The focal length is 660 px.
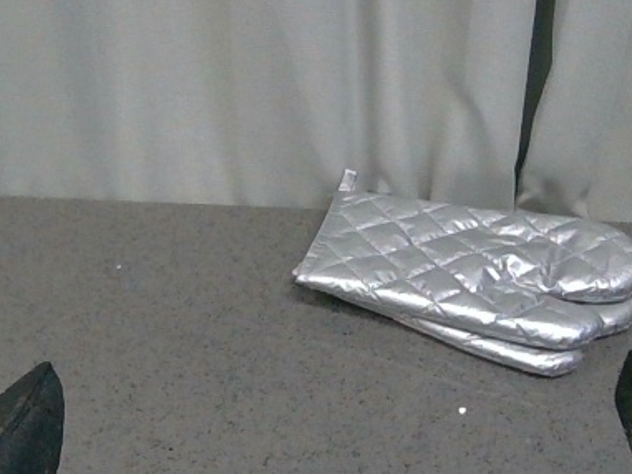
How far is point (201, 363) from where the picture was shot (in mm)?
463

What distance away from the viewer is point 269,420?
1.390ft

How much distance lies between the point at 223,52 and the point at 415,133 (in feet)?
0.619

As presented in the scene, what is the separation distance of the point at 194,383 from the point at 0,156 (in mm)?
337

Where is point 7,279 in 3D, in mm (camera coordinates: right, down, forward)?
(-256, 35, 531)

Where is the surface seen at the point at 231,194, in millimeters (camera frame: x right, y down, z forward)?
(-83, -41, 647)

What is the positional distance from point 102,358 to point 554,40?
44.0 cm

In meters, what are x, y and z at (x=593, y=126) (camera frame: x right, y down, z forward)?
(0.244, -0.097, 0.606)

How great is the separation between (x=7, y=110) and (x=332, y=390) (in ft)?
1.315

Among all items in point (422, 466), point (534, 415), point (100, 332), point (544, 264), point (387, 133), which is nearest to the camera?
point (422, 466)

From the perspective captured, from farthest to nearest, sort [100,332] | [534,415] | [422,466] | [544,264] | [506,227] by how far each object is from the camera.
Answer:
[506,227], [544,264], [100,332], [534,415], [422,466]

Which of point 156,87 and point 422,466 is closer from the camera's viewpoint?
point 422,466

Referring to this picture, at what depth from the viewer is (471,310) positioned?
1.578ft

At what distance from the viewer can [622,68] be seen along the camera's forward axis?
0.579m

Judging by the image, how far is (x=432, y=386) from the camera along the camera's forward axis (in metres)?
0.462

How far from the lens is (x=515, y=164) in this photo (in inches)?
24.80

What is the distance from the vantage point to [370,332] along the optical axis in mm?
506

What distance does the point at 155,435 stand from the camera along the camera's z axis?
0.406 m

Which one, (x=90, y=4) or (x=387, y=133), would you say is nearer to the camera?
(x=90, y=4)

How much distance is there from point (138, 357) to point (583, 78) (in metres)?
0.429

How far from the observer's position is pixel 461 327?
1.589 feet

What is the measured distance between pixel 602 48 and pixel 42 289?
500mm

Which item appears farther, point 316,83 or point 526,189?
point 526,189
